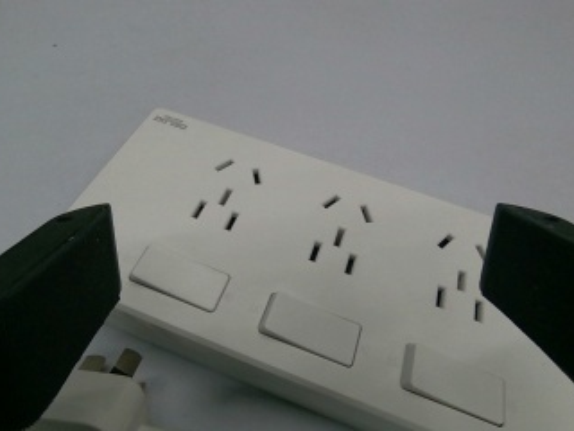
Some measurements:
What distance separates the white plug at column 108, row 395 from the camera? Give it in cm. A rough figure will do.
~9cm
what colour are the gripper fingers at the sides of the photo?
the gripper fingers are black.
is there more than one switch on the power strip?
yes, there's a row of switches along it.
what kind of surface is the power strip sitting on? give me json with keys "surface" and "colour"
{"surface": "plain, smooth surface", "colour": "pale grey"}
What's the distance from my viewpoint to the point at column 411, row 31? Give it in cm. A rough figure will do.
~28cm
